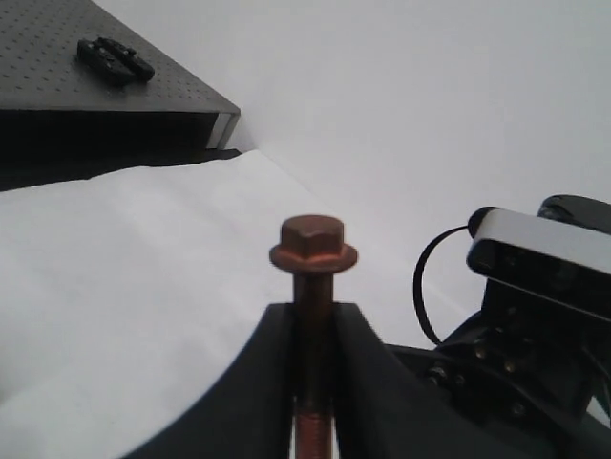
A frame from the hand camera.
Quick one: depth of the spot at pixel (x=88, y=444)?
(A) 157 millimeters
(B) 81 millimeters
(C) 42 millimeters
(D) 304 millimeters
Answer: (D)
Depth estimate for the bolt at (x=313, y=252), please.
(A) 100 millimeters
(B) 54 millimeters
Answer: (A)
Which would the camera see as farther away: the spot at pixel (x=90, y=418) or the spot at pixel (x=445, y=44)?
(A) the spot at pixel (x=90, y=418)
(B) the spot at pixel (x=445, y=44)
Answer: (B)
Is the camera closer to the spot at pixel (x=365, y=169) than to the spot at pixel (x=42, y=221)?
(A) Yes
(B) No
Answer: (B)
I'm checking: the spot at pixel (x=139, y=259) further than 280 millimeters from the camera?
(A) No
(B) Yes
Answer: (B)
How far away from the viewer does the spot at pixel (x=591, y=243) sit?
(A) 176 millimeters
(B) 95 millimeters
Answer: (A)
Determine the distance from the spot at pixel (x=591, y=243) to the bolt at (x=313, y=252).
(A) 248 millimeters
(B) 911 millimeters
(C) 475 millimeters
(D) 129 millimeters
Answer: (D)
